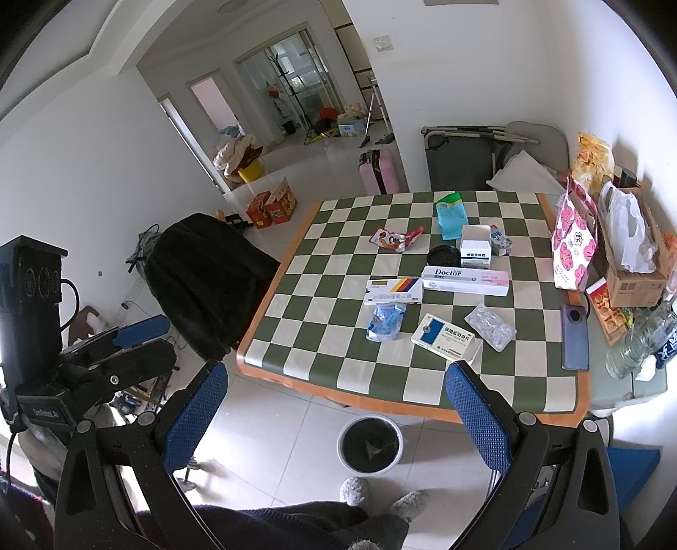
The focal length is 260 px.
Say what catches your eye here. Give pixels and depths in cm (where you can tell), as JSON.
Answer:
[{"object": "crumpled blue wrapper", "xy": [385, 321], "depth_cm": 58.7}, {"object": "green-and-cream checkered table", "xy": [321, 363], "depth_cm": 61.2}, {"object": "cardboard box", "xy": [635, 275]}, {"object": "pink floral bag", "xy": [573, 250]}, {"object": "teal packet", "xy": [452, 218], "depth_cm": 67.2}, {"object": "black liner", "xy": [370, 444], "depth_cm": 97.9}]

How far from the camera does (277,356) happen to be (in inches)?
26.23

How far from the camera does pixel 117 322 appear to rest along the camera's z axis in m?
1.592

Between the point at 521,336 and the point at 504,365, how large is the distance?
8.0 centimetres

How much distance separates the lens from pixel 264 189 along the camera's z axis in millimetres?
3120

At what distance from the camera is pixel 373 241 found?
794 millimetres

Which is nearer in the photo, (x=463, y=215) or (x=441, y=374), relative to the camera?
(x=441, y=374)

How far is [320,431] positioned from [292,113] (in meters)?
4.600

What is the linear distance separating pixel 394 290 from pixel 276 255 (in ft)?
5.372

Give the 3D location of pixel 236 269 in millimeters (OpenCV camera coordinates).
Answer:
(-482, -79, 1169)

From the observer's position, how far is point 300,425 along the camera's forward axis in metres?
1.227

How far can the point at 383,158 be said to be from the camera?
5.051ft

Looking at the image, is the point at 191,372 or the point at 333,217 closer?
the point at 333,217

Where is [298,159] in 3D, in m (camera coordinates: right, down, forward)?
(-0.563, -1.791, 3.346)

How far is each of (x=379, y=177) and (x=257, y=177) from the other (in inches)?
101.75

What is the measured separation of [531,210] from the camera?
640mm

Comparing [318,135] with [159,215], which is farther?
[318,135]

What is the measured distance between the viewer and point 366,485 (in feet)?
3.043
